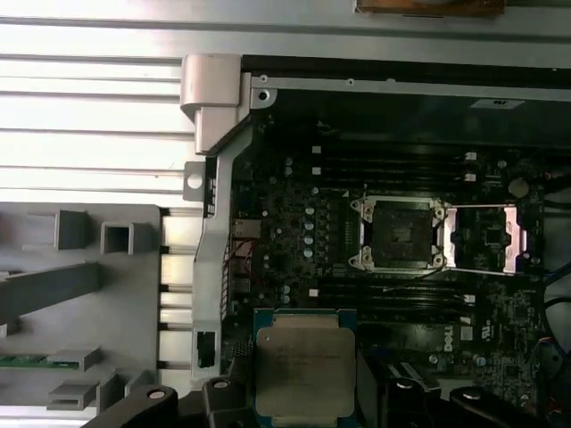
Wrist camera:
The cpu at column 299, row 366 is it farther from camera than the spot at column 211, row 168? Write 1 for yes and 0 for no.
0
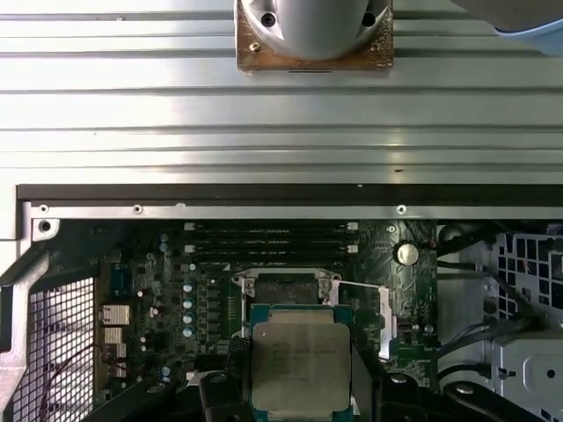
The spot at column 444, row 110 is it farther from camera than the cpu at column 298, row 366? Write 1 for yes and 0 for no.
1
